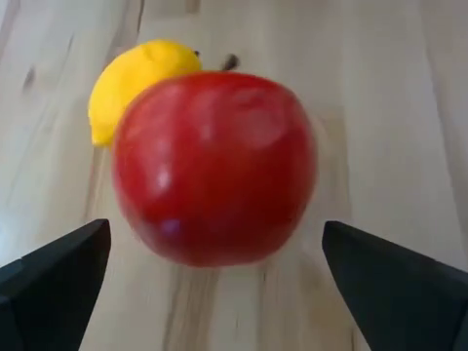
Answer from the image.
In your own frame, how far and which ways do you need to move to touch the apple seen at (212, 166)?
Roughly 0.004 meters left, 0.030 meters up and 0.017 meters back.

